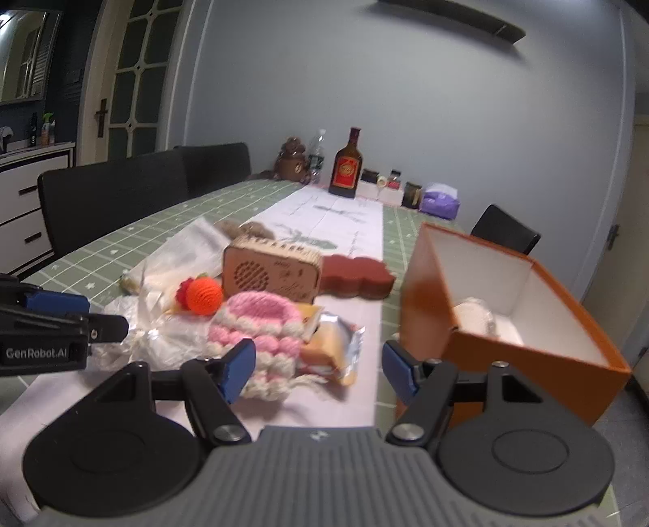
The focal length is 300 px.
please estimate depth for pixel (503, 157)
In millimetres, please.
1017 millimetres
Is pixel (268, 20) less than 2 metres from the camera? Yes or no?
yes
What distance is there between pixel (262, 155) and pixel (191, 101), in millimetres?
463 millimetres
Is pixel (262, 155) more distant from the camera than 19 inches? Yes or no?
yes
